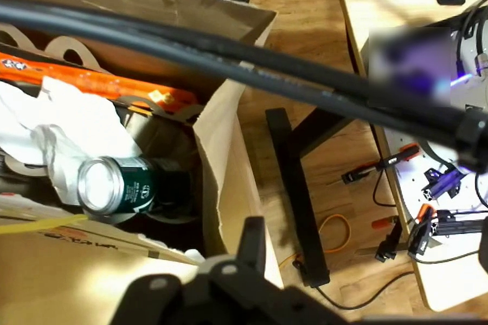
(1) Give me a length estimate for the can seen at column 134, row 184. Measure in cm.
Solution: about 11.1 centimetres
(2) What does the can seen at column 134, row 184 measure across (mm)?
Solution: about 54 millimetres
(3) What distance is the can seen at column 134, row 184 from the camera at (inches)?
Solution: about 14.8 inches
